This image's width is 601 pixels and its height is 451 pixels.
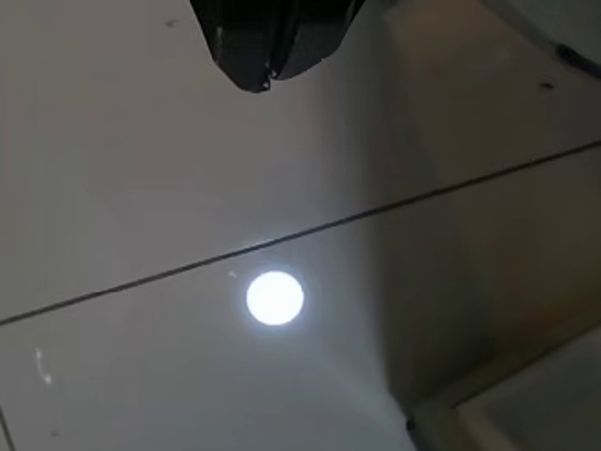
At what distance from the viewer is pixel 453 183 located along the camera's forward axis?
559mm

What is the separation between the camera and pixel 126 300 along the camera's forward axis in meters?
0.531

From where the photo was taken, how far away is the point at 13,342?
520 millimetres

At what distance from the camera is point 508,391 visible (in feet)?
1.775

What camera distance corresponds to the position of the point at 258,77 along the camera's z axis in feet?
0.299

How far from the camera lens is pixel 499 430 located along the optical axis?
525 millimetres

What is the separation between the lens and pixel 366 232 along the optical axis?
0.555m

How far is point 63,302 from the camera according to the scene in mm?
524

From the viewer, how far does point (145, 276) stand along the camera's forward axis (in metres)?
0.532
